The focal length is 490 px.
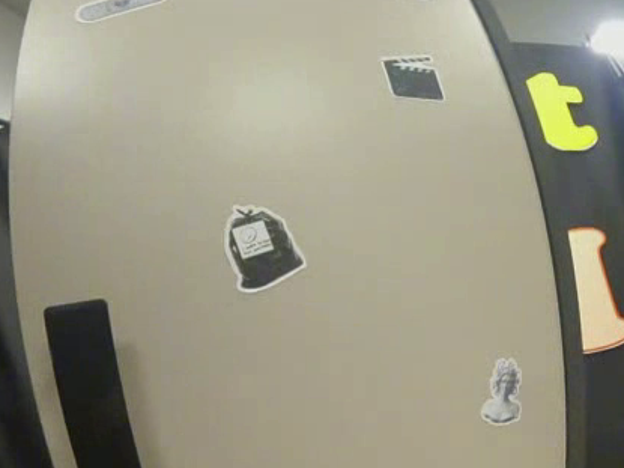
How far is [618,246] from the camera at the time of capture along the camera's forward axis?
0.945 metres

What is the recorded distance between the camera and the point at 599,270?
0.937 meters

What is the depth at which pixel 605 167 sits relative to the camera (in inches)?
39.56

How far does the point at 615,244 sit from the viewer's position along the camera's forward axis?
0.948 metres

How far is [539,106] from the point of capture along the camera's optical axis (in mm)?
1079

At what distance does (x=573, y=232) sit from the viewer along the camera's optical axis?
97.2cm

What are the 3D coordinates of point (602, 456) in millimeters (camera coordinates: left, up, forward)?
(-633, -501, 818)

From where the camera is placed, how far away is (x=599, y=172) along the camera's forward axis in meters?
1.005

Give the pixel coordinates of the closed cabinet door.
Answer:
(290, 369)

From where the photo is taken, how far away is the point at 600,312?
0.910m

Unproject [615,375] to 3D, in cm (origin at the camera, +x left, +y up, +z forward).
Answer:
(-65.0, -30.2, 86.6)
